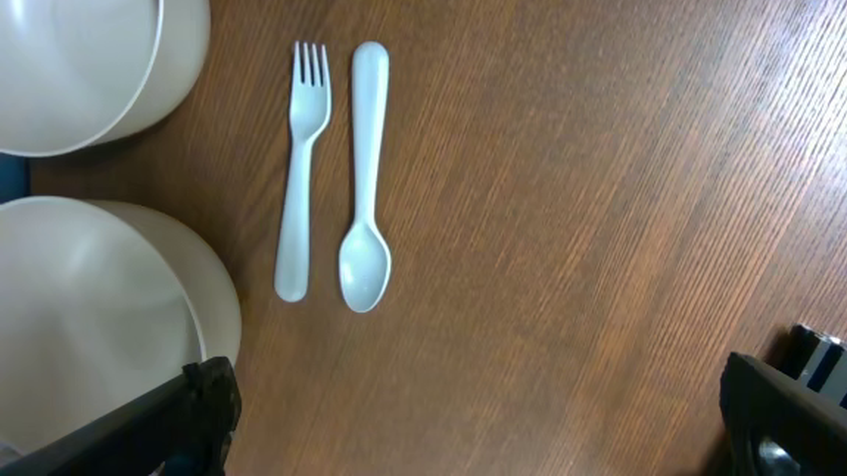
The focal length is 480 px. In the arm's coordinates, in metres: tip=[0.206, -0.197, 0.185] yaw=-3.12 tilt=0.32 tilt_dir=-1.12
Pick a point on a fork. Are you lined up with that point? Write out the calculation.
Fork: pixel (310, 112)
Going straight down, the gripper lands at: (513, 221)
Error right in the picture ≈ -0.124 m
Error up in the picture ≈ 0.065 m
Picture right, in the arm's axes = (cos(yaw), sin(yaw)) = (cos(-3.12), sin(-3.12)) = (-1.000, -0.022)
Picture up, in the arm's axes = (-sin(yaw), cos(yaw)) = (0.022, -1.000)
Move = error right · picture right + error up · picture up = -0.124 · (-1.000, -0.022) + 0.065 · (0.022, -1.000) = (0.125, -0.062) m
Target = tip + move = (0.206, -0.197) + (0.125, -0.062) = (0.331, -0.259) m
Length of the move = √(0.125² + (-0.062)²) = 0.140 m
Lined up (within 0.02 m)? 0.140 ≥ 0.02, so no
